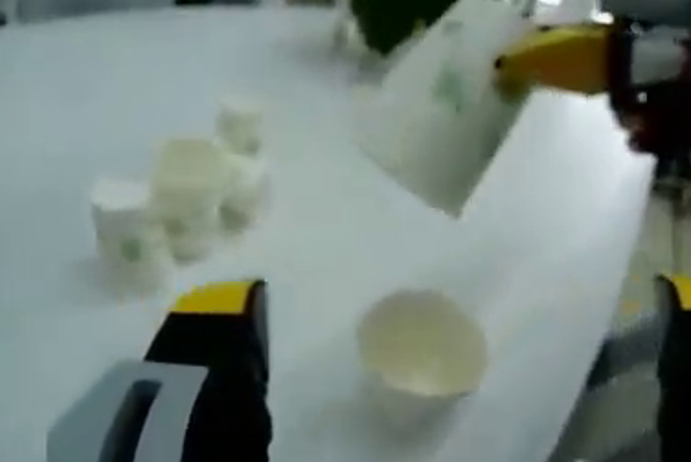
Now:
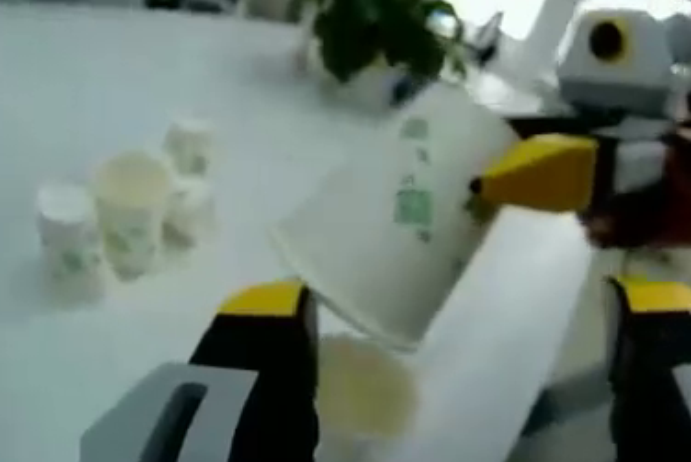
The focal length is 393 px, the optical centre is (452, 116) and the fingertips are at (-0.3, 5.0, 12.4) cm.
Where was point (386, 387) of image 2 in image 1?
[452, 340]
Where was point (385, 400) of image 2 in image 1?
[450, 354]
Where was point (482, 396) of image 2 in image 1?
[545, 351]
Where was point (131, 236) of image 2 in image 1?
[189, 221]
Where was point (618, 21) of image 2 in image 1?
out of view
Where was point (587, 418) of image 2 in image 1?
[642, 375]
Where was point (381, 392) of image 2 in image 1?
[446, 346]
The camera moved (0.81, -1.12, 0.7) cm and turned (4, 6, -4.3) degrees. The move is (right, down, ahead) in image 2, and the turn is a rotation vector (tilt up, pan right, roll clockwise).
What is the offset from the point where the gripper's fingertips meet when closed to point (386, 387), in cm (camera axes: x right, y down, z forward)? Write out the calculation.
In image 1: (452, 340)
Lens distortion: too large to triangulate
Depth by eye ≈ 17.7 cm
Right of the camera ≈ -3.7 cm
Down from the camera ≈ 15.0 cm
Offset = (right, down, depth) - fingertips = (-3.7, 15.0, 17.7) - (-0.3, 5.0, 12.4) = (-3.4, 10.0, 5.3) cm
Would the fingertips close on that exact spot? no
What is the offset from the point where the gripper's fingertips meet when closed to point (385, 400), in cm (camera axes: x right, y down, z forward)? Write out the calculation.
In image 1: (450, 354)
Lens distortion: too large to triangulate
Depth by eye ≈ 16.8 cm
Right of the camera ≈ -3.7 cm
Down from the camera ≈ 15.3 cm
Offset = (right, down, depth) - fingertips = (-3.7, 15.3, 16.8) - (-0.3, 5.0, 12.4) = (-3.4, 10.3, 4.4) cm
Would the fingertips close on that exact spot? no
